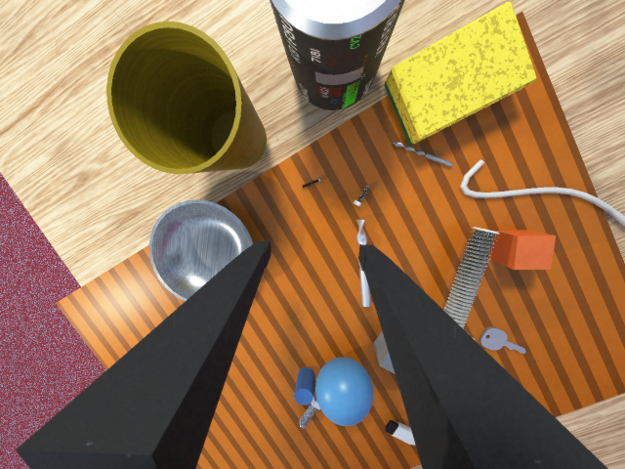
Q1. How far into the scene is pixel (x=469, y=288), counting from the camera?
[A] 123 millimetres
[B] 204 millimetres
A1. [B]

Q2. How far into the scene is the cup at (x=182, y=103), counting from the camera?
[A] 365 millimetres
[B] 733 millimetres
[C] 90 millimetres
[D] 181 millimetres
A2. [D]

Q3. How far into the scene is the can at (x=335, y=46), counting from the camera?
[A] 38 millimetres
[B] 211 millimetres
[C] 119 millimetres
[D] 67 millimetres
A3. [C]

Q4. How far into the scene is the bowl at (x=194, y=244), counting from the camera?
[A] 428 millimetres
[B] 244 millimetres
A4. [B]

